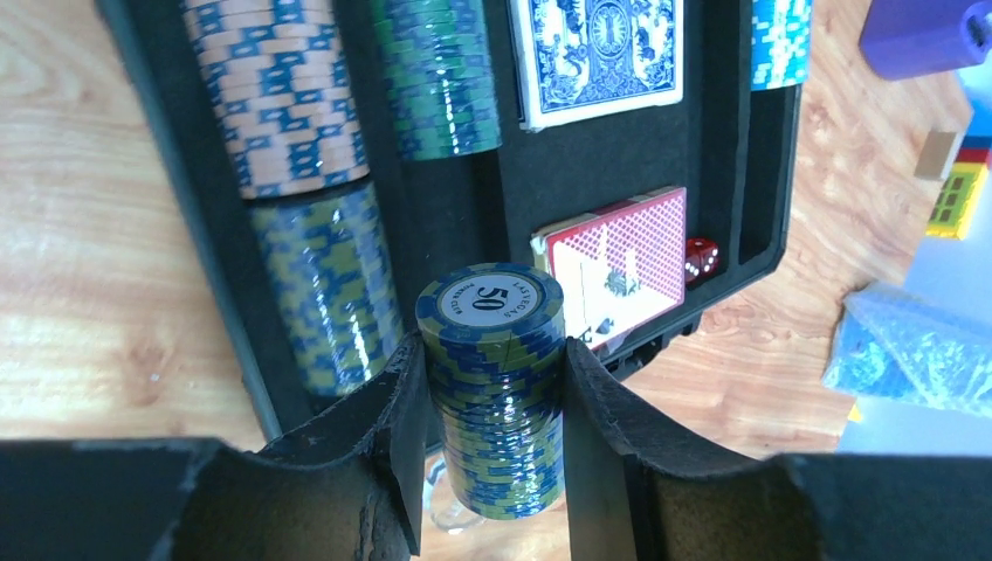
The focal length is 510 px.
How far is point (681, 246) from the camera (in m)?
0.26
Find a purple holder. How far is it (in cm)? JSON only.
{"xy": [924, 35], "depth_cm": 40.1}
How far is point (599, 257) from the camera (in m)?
0.23
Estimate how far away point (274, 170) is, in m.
0.14
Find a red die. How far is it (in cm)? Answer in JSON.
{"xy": [701, 248], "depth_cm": 30.2}
